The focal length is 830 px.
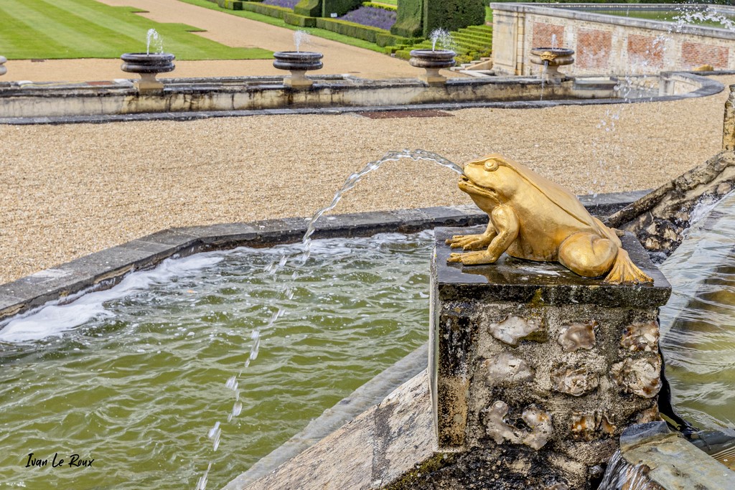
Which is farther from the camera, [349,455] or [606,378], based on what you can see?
[349,455]

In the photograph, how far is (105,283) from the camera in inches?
246

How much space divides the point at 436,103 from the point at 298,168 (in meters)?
6.33

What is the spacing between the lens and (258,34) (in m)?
28.7

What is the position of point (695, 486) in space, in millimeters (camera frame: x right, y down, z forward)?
(942, 696, 2395)

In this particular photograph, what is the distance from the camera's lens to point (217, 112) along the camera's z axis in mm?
13141

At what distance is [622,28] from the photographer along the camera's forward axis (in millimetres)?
21266

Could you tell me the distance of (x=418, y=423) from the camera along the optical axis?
3148 millimetres

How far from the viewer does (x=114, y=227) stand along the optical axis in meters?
7.50

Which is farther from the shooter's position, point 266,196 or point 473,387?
point 266,196

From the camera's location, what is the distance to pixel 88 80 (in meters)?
18.2

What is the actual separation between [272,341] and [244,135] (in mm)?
6657

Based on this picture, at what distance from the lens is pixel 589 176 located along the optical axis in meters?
9.77

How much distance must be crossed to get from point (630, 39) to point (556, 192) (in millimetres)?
19498

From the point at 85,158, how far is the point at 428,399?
8.14m

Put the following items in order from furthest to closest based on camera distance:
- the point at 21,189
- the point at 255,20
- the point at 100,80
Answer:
the point at 255,20, the point at 100,80, the point at 21,189

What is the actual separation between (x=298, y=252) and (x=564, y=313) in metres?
4.58

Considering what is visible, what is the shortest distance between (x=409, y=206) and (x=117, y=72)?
13470mm

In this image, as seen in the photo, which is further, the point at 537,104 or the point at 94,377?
the point at 537,104

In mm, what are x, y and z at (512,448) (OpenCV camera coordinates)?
(500, 702, 2877)

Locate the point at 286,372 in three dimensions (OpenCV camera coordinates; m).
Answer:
(-0.49, 0.78, 5.09)

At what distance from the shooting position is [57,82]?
52.9ft

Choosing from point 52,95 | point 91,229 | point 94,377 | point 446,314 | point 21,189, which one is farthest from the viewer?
point 52,95
